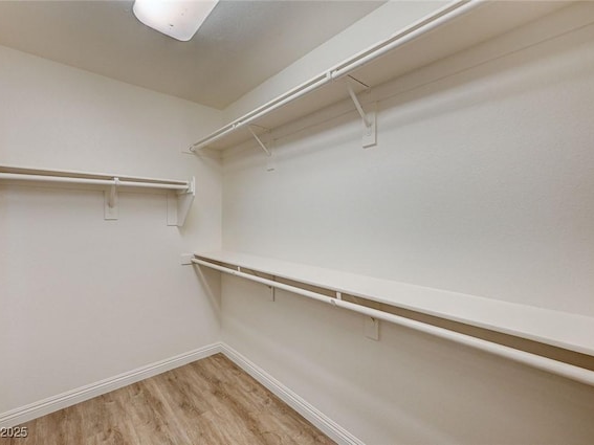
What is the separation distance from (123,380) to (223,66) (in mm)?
2444

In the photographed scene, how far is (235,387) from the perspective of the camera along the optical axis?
204cm

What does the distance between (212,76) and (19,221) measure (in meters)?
1.58

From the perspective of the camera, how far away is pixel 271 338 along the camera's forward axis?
6.60ft

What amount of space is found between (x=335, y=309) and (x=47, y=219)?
1.97 m

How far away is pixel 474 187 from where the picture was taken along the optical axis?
1022mm

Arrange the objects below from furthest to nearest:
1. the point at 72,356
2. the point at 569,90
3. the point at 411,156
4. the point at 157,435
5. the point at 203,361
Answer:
1. the point at 203,361
2. the point at 72,356
3. the point at 157,435
4. the point at 411,156
5. the point at 569,90

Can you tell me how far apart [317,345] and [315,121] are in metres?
1.38

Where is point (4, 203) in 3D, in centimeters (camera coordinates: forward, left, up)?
(169, 179, 12)

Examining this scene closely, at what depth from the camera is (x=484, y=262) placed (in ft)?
3.26

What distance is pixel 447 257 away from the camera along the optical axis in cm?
109

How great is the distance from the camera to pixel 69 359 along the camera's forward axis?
1899 mm

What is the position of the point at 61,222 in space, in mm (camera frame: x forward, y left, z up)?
(1859, 1601, 1)

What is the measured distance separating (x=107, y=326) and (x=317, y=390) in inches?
63.9

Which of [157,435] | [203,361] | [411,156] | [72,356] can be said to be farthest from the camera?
[203,361]

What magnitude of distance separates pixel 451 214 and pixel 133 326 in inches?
93.1

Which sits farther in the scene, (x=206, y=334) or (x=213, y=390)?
(x=206, y=334)

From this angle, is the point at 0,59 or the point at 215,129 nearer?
the point at 0,59

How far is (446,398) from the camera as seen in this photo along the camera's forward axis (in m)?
1.08

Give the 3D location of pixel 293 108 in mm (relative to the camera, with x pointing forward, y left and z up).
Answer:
(1589, 16, 680)

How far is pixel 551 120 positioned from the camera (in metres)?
0.86

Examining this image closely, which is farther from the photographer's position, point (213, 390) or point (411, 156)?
point (213, 390)

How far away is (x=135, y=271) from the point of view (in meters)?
2.16
